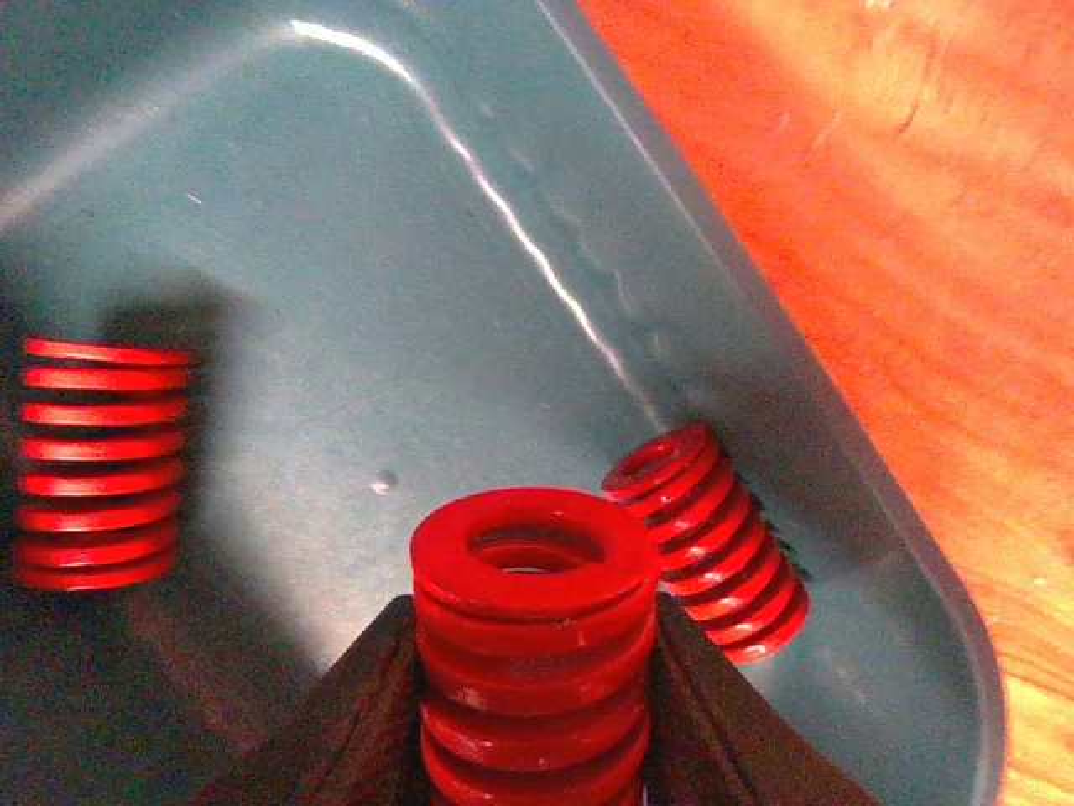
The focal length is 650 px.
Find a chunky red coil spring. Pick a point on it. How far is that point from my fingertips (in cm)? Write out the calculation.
Where the fingertips would meet: pixel (537, 624), depth ≈ 9.6 cm
Chunky red coil spring: pixel (103, 412), depth ≈ 13.4 cm
Forward = object depth - fingertip depth = 13.4 - 9.6 = 3.8 cm
Right of the fingertips ≈ -9.0 cm
Down from the fingertips ≈ -3.0 cm
Distance = √(forward² + right² + down²) = √(3.8² + (-9.0)² + (-3.0)²) = 10.2 cm
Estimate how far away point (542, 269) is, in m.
0.17
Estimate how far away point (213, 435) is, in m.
0.16
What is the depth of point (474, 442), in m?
0.17
